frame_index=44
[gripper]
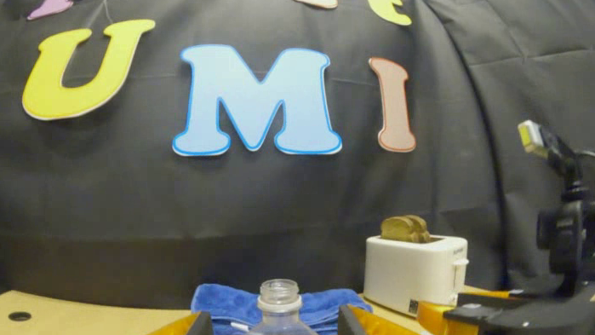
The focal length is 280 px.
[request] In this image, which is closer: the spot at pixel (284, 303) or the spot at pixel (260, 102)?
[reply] Going with the spot at pixel (284, 303).
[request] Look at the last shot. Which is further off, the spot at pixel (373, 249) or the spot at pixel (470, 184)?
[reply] The spot at pixel (470, 184) is more distant.
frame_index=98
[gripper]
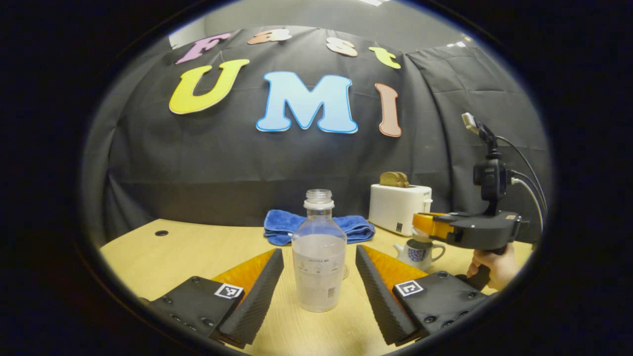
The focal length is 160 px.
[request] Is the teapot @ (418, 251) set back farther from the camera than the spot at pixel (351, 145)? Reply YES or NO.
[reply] NO
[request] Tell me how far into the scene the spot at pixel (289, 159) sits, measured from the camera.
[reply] It's roughly 52.4 cm from the lens.
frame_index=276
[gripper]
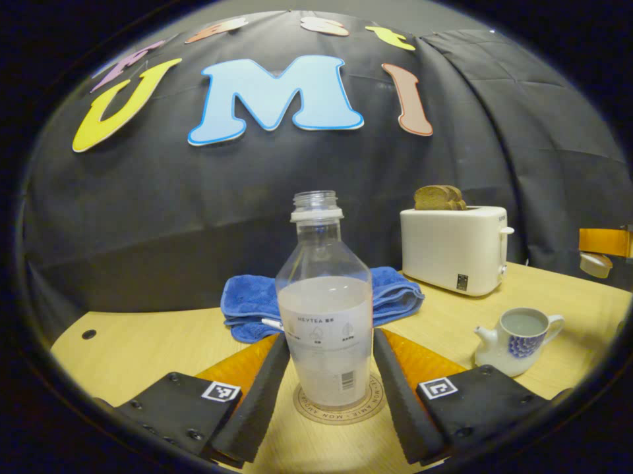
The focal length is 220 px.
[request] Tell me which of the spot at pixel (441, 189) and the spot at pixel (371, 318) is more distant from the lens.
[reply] The spot at pixel (441, 189) is deeper.
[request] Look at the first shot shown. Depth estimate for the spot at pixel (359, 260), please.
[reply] Roughly 60.3 cm.
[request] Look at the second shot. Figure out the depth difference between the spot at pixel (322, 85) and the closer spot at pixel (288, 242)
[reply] Around 7.2 cm deeper.
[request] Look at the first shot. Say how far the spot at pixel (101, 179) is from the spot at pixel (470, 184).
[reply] Estimated: 101.2 cm.
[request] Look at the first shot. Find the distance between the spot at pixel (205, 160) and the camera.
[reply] 53.8 cm or so.
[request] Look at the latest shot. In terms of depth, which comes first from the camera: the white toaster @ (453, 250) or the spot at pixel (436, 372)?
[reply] The spot at pixel (436, 372), I think.
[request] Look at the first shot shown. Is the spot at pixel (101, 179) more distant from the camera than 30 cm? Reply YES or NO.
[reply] YES
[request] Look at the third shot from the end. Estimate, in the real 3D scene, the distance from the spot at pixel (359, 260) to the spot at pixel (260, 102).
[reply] 47.3 cm or so.
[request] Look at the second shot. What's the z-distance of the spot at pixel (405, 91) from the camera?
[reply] It's roughly 63.1 cm from the lens.
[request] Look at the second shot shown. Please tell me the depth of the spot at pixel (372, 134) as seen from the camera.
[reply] About 58.8 cm.
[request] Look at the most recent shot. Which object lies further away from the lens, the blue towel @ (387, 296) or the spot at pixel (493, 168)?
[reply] The more distant is the spot at pixel (493, 168).
